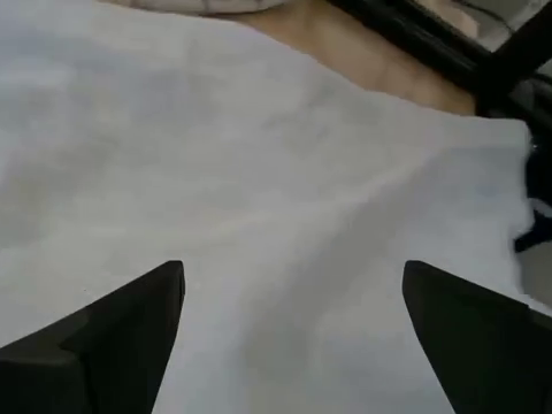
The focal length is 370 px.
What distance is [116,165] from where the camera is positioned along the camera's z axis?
0.214 meters

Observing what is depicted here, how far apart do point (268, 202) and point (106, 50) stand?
0.154 meters

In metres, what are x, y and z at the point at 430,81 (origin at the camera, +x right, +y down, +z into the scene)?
(0.168, -0.138, 0.413)

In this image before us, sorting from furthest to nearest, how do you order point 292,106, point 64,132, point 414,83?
point 414,83
point 292,106
point 64,132

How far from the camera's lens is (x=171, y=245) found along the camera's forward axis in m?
0.202

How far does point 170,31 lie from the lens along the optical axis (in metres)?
0.281

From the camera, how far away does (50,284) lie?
0.545ft

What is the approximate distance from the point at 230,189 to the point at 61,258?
0.335 ft

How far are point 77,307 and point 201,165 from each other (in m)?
0.110

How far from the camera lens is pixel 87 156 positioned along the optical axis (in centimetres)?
20.9

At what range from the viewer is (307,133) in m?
0.288

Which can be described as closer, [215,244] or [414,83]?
[215,244]

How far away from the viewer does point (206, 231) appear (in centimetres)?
21.3

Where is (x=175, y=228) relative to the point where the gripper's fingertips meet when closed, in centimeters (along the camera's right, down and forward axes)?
(-6.2, -0.8, 9.7)

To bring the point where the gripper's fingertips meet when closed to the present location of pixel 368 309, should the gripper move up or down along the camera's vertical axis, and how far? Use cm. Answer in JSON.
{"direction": "down", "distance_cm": 4.3}

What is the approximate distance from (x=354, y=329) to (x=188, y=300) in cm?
10.0

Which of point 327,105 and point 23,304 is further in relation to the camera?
point 327,105

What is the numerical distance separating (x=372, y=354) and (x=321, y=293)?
0.045m

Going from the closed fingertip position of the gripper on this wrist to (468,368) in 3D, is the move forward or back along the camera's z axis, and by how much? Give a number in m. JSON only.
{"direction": "back", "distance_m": 0.030}

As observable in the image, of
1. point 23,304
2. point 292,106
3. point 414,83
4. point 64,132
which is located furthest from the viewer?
point 414,83

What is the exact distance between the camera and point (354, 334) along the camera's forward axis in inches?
8.63

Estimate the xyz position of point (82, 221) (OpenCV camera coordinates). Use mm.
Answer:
(-101, 7, 189)

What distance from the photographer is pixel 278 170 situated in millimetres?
259

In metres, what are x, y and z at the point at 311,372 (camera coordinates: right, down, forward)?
(0.019, 0.089, 0.200)

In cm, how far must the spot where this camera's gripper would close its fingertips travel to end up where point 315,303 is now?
11.7

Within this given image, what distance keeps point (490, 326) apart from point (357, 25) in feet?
1.307
